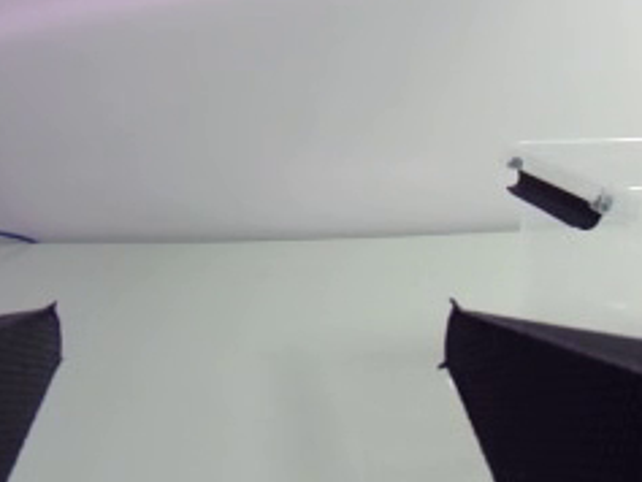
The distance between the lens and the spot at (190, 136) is 77.5 centimetres.
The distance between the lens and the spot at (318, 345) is 53.0 centimetres.
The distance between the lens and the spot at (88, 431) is 39.2 centimetres.
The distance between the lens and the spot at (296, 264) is 72.2 centimetres.
